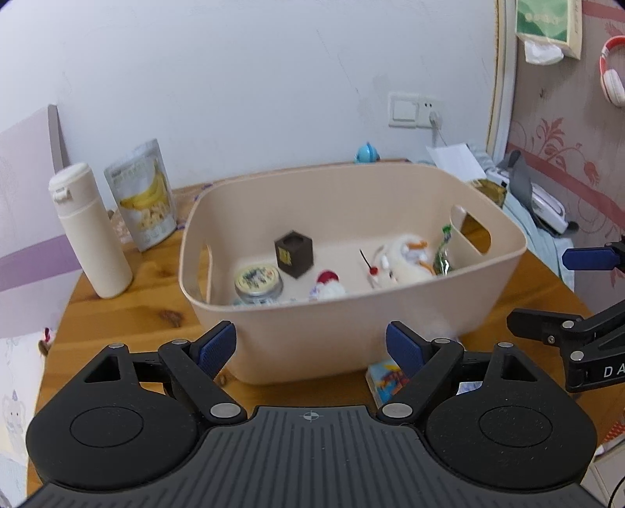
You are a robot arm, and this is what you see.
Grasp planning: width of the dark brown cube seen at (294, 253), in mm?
44 mm
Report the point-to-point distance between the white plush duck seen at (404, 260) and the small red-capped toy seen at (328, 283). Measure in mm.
85 mm
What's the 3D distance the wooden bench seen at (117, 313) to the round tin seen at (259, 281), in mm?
197 mm
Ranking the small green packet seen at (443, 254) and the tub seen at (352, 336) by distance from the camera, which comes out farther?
the small green packet
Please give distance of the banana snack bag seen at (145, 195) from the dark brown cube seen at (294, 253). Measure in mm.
268 mm
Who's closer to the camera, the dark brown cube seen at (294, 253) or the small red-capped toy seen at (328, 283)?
the small red-capped toy
